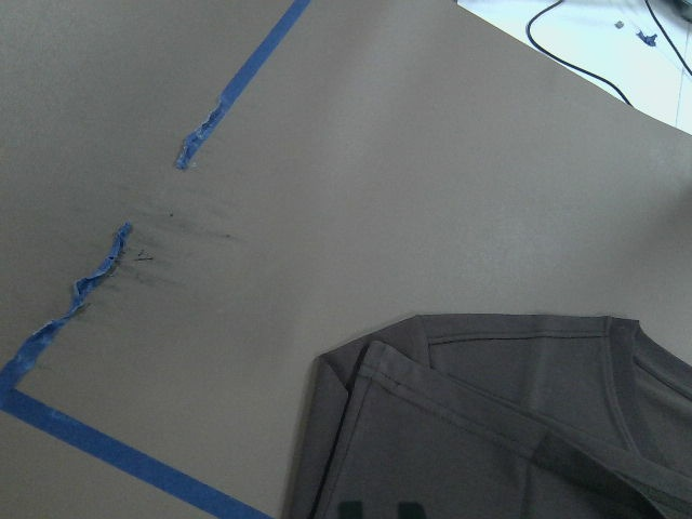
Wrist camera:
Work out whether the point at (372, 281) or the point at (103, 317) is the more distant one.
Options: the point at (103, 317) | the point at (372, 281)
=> the point at (372, 281)
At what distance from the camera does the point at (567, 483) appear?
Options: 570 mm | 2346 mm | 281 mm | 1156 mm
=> 281 mm
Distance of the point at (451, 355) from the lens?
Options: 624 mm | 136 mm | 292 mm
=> 292 mm
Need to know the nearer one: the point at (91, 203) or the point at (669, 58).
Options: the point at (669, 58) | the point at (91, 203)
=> the point at (91, 203)
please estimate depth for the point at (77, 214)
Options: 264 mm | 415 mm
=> 264 mm
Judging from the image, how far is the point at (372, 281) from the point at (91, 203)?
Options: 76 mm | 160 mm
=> 160 mm
